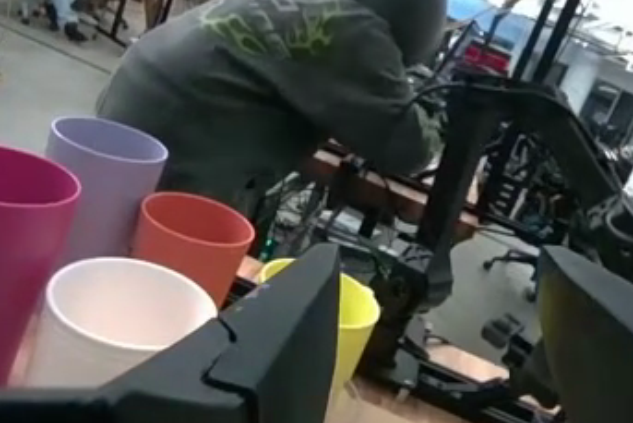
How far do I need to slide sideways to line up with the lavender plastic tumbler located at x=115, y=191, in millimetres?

197 millimetres left

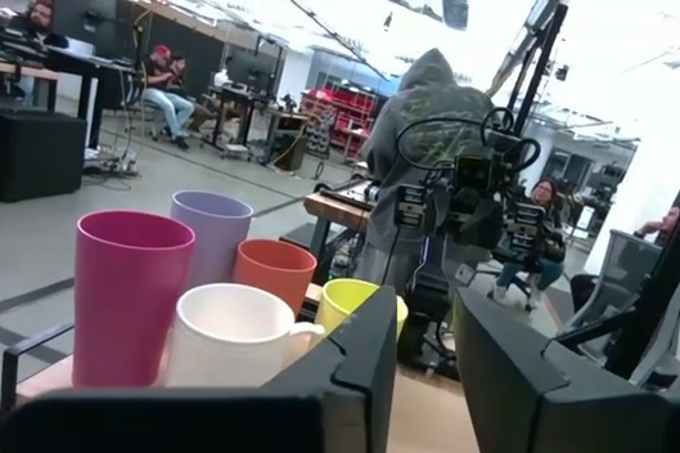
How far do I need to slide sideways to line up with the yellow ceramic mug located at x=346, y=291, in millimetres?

61 millimetres left

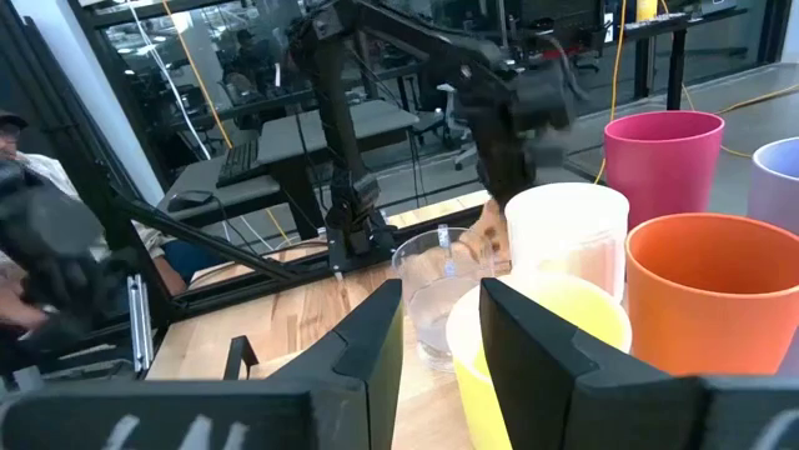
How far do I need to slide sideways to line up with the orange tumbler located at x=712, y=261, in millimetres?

166 millimetres right

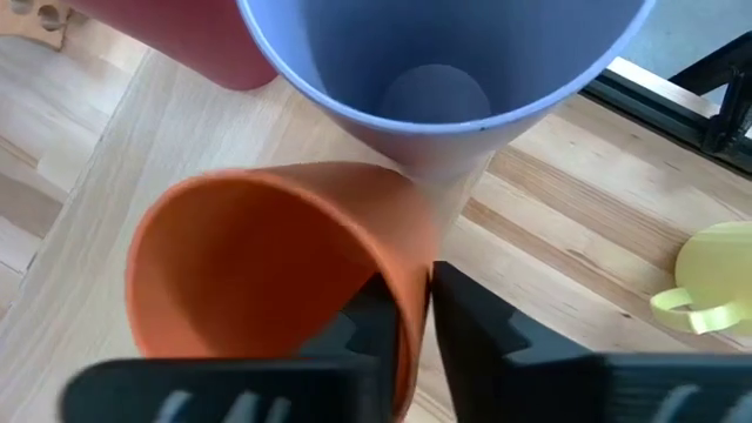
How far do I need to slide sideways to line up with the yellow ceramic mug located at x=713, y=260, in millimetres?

221 millimetres right

